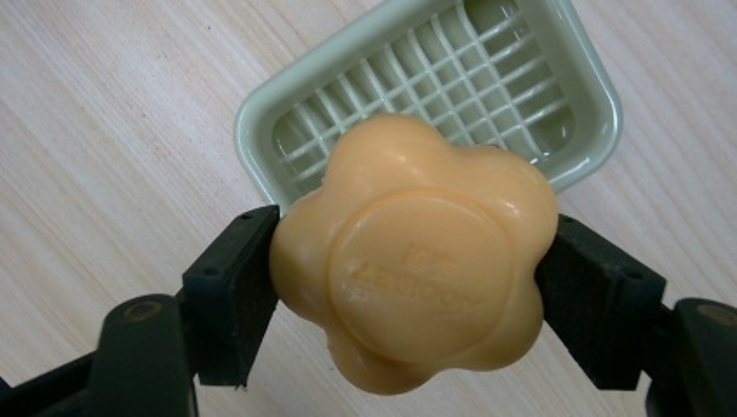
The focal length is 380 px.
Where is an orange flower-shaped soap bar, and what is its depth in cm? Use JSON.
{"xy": [411, 245], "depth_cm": 7.1}
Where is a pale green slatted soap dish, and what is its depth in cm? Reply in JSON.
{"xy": [484, 65], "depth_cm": 14.8}
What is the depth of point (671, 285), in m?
0.163
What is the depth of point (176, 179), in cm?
17.1
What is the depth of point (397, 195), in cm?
7.0
